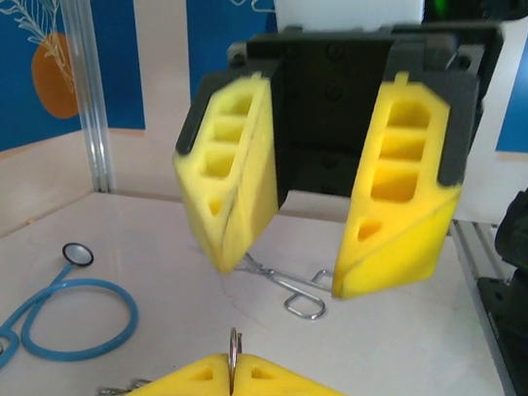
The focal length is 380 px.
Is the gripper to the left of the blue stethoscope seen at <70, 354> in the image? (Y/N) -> N
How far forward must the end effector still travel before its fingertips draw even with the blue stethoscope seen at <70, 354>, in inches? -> 8.6 in
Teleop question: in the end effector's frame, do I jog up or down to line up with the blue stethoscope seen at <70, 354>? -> down
